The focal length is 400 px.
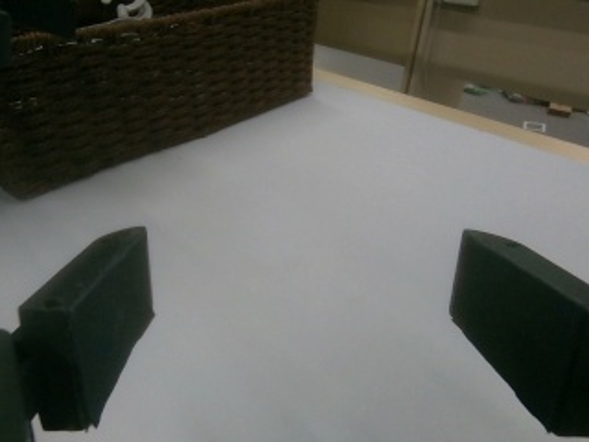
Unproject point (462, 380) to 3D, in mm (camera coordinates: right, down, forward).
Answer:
(87, 82, 213)

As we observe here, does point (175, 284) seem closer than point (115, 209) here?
Yes

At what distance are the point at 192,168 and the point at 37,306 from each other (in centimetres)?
32.4

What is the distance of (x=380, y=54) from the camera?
1.85 meters

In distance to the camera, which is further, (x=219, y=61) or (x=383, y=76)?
(x=383, y=76)

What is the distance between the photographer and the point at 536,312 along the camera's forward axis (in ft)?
0.25

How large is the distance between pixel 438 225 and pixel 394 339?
121 mm

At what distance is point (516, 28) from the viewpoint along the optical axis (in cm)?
145.4

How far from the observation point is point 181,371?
207 mm

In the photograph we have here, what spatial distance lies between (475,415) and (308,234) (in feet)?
0.51

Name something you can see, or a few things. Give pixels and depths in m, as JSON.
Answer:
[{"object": "basket wall", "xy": [142, 83], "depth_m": 0.356}]

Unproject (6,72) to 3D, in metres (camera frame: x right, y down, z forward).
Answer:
(-0.210, -0.108, 0.274)

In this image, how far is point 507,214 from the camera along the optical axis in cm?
33.4

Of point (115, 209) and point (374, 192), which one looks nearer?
point (115, 209)

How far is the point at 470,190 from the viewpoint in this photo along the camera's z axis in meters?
0.36

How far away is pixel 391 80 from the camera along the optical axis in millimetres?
2390

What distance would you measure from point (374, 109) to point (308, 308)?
1.087ft

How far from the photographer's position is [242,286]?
0.846ft
